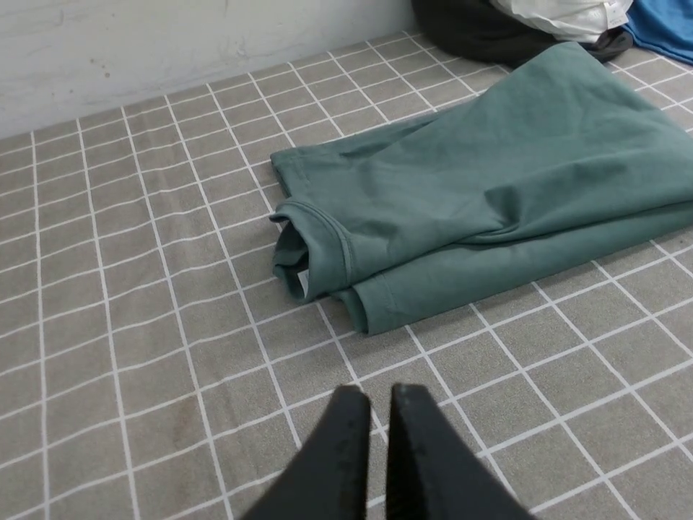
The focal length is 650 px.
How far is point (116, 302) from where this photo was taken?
50.4cm

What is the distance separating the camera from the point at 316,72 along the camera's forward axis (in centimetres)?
74.9

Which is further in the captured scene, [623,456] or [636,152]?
[636,152]

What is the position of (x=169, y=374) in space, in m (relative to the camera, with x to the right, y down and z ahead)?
(-0.119, 0.077, 0.441)

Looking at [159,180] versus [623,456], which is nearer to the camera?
[623,456]

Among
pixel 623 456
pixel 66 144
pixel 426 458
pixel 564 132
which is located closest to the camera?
pixel 426 458

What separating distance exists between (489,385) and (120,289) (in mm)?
293

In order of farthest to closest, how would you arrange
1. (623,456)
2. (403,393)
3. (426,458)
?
(623,456) > (403,393) > (426,458)

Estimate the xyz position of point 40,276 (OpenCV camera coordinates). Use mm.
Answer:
(-247, 13, 538)

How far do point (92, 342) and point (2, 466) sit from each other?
0.10 meters

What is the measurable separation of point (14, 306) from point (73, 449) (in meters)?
0.16

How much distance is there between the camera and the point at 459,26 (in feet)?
2.26

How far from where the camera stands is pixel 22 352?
1.564 feet

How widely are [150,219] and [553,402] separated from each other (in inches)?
14.63

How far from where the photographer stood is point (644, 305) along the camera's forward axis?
16.89 inches

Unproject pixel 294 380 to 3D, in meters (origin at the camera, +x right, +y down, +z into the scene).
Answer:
(-0.033, 0.078, 0.424)

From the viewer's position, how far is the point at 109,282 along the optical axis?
52.2cm

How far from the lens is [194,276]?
1.683 ft

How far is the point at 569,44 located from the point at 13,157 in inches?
22.23

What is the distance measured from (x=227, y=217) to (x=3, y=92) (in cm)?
31.8

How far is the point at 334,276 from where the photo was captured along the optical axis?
0.43 metres

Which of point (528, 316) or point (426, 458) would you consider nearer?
point (426, 458)

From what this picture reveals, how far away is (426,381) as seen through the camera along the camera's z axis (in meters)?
0.41
